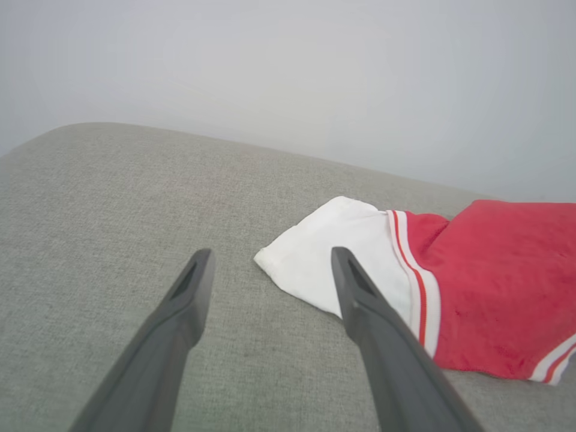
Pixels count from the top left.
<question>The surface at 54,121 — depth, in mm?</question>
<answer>582 mm</answer>
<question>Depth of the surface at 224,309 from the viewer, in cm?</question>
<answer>19.5 cm</answer>
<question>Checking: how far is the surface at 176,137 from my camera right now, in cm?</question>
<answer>39.8 cm</answer>
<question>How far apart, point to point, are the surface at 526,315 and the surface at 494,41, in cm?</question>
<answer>47.2 cm</answer>
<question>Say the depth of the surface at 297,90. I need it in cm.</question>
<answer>52.9 cm</answer>
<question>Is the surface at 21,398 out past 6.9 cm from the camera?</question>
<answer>yes</answer>
